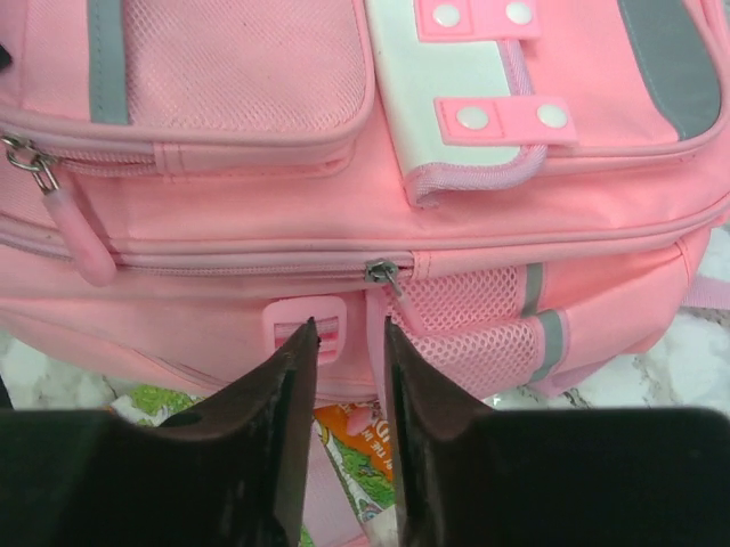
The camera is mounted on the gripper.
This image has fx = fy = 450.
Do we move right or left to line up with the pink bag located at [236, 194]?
left
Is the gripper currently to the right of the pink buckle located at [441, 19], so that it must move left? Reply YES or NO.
NO
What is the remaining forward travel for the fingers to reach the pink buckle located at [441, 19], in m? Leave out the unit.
0.135
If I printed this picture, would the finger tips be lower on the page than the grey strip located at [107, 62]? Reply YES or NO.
YES
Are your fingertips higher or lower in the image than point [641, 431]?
higher
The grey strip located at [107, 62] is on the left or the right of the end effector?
left
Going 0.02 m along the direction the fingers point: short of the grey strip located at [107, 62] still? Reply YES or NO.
YES
